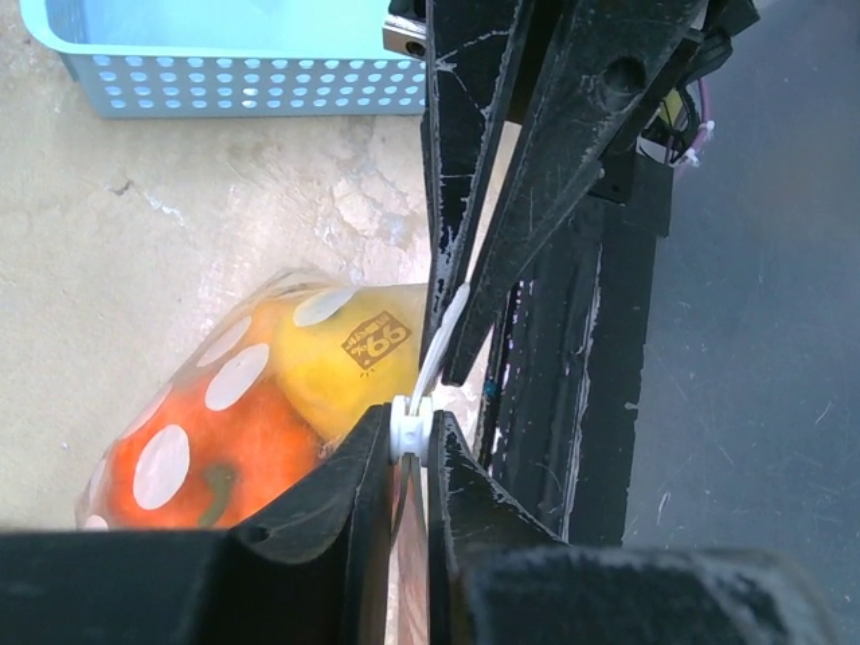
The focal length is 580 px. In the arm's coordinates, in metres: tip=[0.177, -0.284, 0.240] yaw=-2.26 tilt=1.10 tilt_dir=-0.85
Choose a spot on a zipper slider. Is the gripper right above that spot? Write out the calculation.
Zipper slider: pixel (407, 427)
Spot straight below the gripper: (321, 445)
Error right in the image ~ -0.006 m, after correcting for the viewing angle (in raw pixels, the point is right of the landing spot)
Error up in the image ~ -0.004 m
Image right, in the arm's axes = (cos(yaw), sin(yaw)) = (cos(-2.26), sin(-2.26)) = (-0.636, -0.772)
Image up, in the arm's axes = (-sin(yaw), cos(yaw)) = (0.772, -0.636)
Move = error right * image right + error up * image up = -0.006 * (-0.636, -0.772) + (-0.004) * (0.772, -0.636) = (0.001, 0.007) m
Goal = tip + move = (0.177, -0.284) + (0.001, 0.007) = (0.178, -0.277) m
Length of the move = sqrt(0.001**2 + 0.007**2) = 0.007 m
Lined up (within 0.02 m)? 0.007 < 0.02, so yes
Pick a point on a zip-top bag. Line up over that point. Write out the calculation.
Zip-top bag: pixel (188, 458)
Spot straight below the gripper: (321, 445)
Error right in the image ~ -0.058 m
Error up in the image ~ -0.009 m
Image right, in the arm's axes = (cos(yaw), sin(yaw)) = (cos(-2.26), sin(-2.26)) = (-0.636, -0.772)
Image up, in the arm's axes = (-sin(yaw), cos(yaw)) = (0.772, -0.636)
Move = error right * image right + error up * image up = -0.058 * (-0.636, -0.772) + (-0.009) * (0.772, -0.636) = (0.030, 0.051) m
Goal = tip + move = (0.177, -0.284) + (0.030, 0.051) = (0.207, -0.233) m
Length of the move = sqrt(0.030**2 + 0.051**2) = 0.059 m
Already lined up (within 0.02 m)? 0.059 >= 0.02, so no
